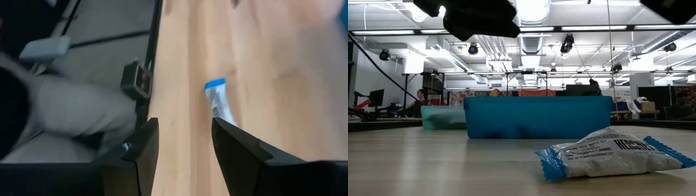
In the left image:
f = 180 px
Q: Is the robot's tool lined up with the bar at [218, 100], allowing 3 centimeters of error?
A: No.
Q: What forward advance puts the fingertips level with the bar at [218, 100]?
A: About 5.1 inches.
